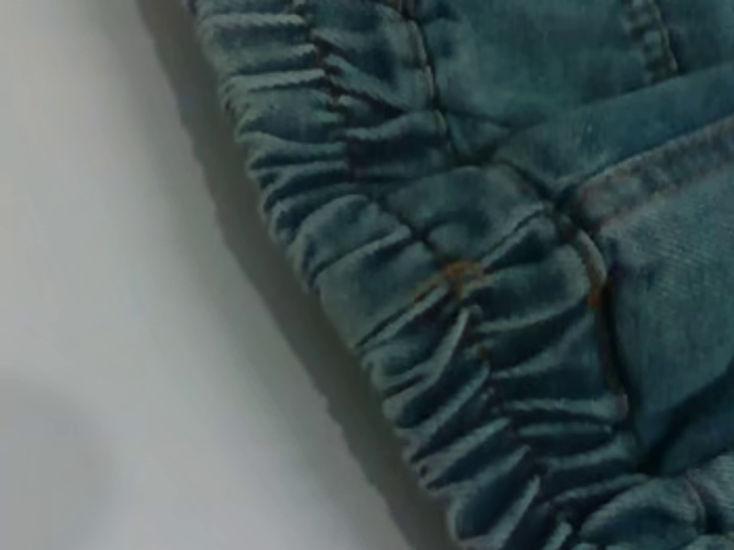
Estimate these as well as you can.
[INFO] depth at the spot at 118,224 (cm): 29.9
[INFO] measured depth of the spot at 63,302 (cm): 28.0
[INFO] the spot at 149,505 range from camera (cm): 26.1
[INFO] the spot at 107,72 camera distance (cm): 32.0
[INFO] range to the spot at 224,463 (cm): 27.3
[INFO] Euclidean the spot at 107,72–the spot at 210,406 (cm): 9.4
